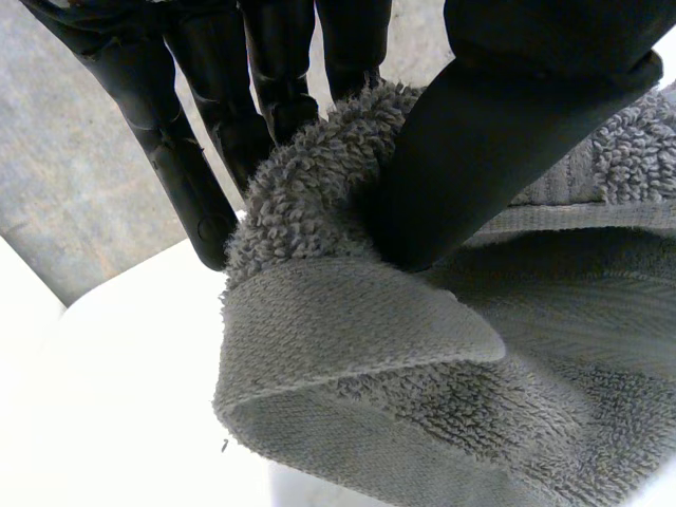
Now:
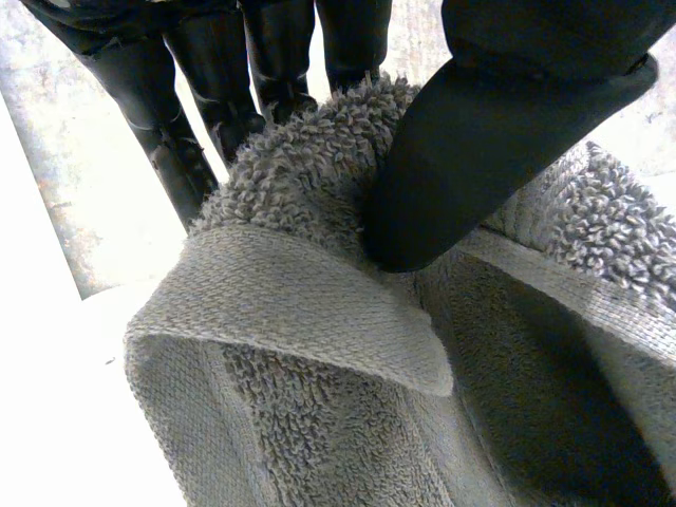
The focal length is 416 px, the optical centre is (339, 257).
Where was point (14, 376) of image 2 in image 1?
[31, 383]
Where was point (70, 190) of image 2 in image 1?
[17, 212]
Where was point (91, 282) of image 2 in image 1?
[70, 290]
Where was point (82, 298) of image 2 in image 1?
[65, 307]
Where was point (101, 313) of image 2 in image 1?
[88, 312]
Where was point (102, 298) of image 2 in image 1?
[85, 300]
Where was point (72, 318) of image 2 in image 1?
[64, 325]
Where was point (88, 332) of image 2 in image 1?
[81, 331]
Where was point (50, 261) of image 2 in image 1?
[24, 281]
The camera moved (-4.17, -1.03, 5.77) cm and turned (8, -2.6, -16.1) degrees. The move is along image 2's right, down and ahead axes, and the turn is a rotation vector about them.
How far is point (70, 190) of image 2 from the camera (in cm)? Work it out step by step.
In image 1: (17, 212)
Lens distortion: small
With the camera's turn undone = (17, 212) rotated by (-8, 2.6, 16.1) degrees = (67, 190)
Disparity in x = 67 - 70 = -3 px, too small to triangulate
Depth ≈ 58.2 cm
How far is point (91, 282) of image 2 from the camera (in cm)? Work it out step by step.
In image 1: (70, 290)
Lens distortion: small
With the camera's turn undone = (70, 290) rotated by (-8, 2.6, 16.1) degrees = (87, 274)
Disparity in y = 274 - 282 = -8 px, too small to triangulate
Depth ≈ 61.9 cm
